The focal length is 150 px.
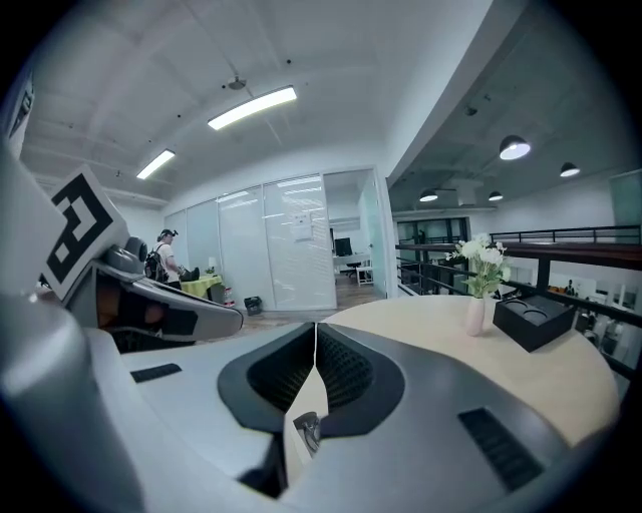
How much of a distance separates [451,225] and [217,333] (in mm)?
5887

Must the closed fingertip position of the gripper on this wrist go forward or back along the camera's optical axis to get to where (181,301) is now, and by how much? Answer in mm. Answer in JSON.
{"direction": "back", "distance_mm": 21}

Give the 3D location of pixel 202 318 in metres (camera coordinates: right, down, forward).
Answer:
(-0.093, 0.052, 0.097)

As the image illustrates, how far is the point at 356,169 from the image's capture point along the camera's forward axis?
2.243 meters

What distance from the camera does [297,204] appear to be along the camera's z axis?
8.026ft

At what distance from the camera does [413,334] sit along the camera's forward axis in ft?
1.405

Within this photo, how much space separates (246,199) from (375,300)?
118.46 inches

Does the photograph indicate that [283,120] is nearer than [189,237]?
Yes

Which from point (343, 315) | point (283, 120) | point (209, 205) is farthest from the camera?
point (209, 205)

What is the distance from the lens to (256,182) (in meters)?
2.501

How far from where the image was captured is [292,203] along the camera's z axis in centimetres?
245.6

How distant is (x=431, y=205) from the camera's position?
3792 mm

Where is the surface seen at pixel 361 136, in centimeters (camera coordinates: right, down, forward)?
(71.6, -196.3, 215.5)

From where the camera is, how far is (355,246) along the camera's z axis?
13.883 ft

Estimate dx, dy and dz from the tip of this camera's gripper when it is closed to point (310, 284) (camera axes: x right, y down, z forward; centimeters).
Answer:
(-14.3, 48.3, 240.2)

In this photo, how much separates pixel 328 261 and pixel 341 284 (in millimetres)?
1746

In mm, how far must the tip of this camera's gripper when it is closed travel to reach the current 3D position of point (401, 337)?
484

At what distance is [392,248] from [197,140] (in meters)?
4.197

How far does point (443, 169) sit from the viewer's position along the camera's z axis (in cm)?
347.4

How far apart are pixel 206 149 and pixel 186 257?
2.459 metres

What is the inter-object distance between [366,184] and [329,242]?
1415 millimetres

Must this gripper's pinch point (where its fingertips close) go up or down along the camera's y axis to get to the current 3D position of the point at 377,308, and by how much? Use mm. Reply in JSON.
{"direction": "down", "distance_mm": 218}

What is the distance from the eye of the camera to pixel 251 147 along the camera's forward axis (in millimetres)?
2460

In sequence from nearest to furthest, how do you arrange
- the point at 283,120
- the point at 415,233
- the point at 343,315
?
the point at 343,315 < the point at 283,120 < the point at 415,233

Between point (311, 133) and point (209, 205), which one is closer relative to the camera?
point (311, 133)

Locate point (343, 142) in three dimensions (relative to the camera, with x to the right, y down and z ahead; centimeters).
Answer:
(40.9, -185.3, 221.8)

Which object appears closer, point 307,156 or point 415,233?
point 307,156
